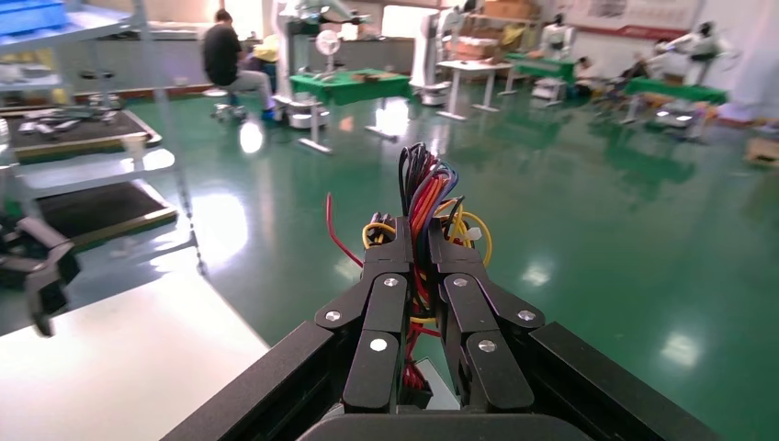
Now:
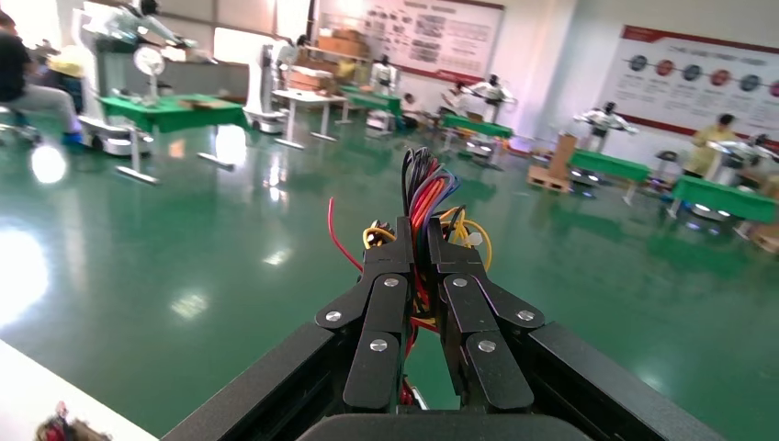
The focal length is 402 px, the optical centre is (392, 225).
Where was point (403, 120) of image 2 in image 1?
[575, 88]
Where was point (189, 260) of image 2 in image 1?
[357, 227]
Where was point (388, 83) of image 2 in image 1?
[560, 46]
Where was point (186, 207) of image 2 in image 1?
[354, 176]
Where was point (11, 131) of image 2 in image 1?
[227, 110]
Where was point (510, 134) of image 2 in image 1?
[722, 99]
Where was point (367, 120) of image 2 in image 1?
[533, 90]
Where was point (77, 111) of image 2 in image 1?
[272, 91]
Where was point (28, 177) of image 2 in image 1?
[237, 148]
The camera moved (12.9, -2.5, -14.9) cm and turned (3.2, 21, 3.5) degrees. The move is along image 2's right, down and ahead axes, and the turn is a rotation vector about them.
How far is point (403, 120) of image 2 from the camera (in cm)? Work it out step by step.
Match in image 1: (575, 88)
Lens distortion: small
Corrected for the turn = (575, 88) rotated by (-3.2, -21, -3.5) degrees = (408, 118)
Disparity in x = 408 - 403 = 5 px, too small to triangulate
Estimated depth ≈ 767.5 cm
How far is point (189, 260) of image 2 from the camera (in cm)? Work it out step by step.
Match in image 1: (357, 227)
Lens distortion: small
Corrected for the turn = (357, 227) rotated by (-3.2, -21, -3.5) degrees = (197, 258)
Disparity in x = 197 - 189 = 8 px, too small to triangulate
Estimated depth ≈ 259.1 cm
